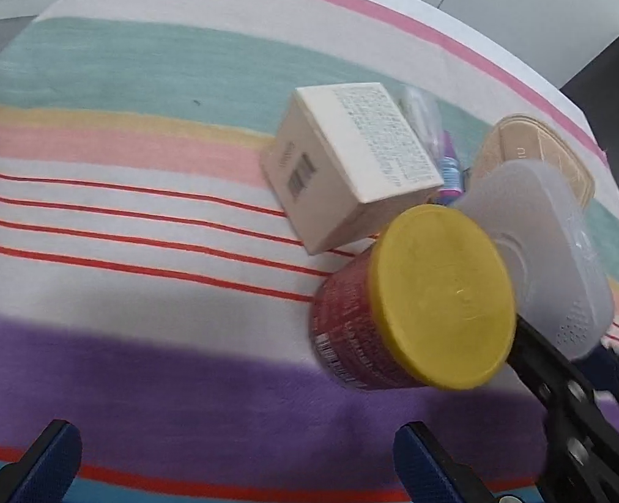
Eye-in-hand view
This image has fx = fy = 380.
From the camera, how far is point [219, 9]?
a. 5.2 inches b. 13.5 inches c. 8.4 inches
c.
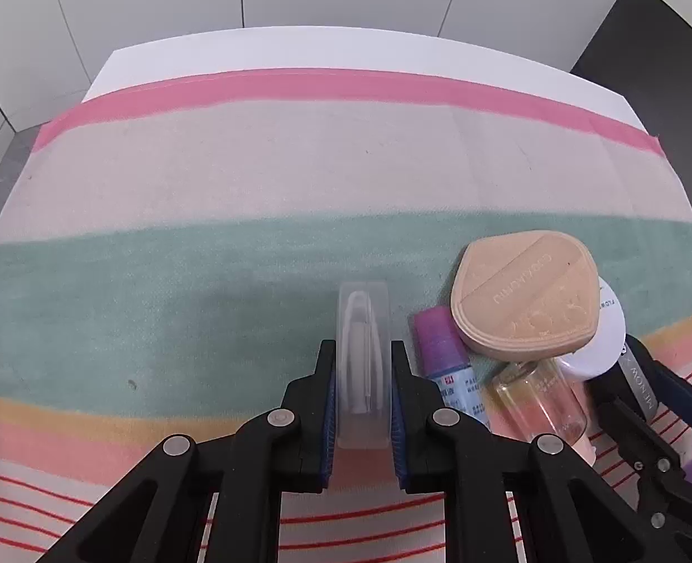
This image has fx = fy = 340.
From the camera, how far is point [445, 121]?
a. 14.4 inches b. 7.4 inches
b.
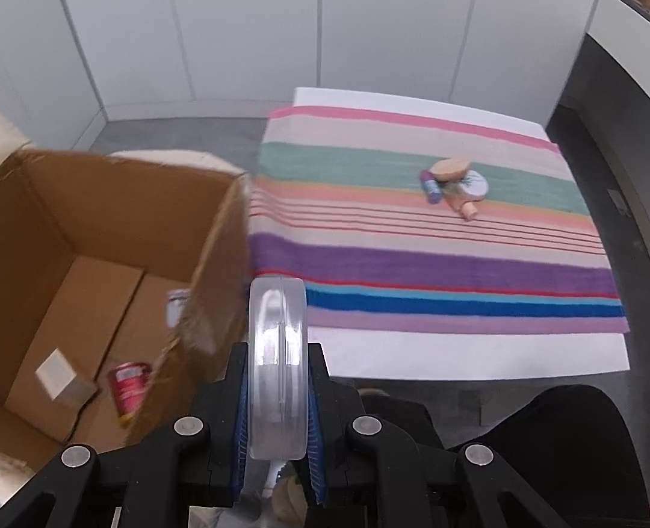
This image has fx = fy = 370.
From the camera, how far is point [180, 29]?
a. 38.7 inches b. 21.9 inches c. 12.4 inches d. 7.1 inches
a.
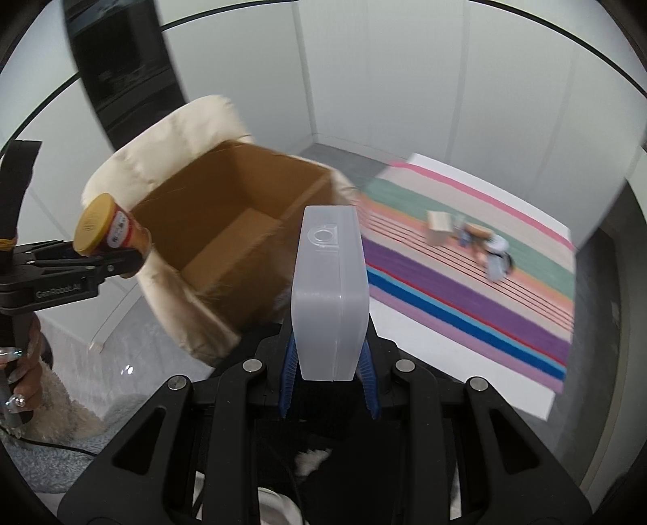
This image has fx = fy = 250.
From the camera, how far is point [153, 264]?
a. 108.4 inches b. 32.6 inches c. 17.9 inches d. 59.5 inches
c.
